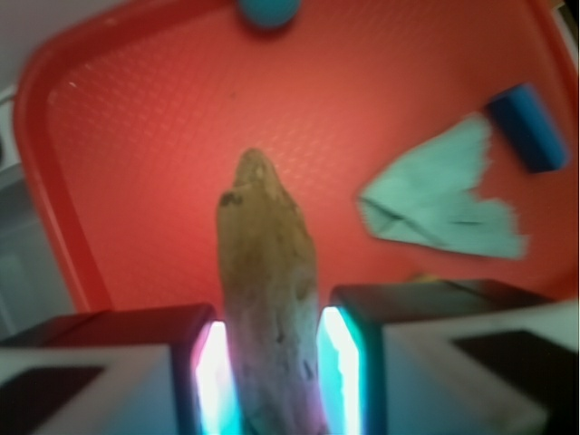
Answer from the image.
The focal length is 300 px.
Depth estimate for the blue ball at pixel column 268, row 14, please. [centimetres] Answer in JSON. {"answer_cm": 16.6}
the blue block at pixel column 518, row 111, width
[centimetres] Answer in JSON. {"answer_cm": 2.9}
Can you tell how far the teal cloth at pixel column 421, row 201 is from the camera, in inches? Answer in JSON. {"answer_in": 7.3}
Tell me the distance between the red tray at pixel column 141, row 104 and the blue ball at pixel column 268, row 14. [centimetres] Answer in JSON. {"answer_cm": 9.5}
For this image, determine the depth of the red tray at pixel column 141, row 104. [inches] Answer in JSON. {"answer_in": 7.3}
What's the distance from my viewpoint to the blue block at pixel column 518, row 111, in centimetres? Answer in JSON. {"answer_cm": 17.4}
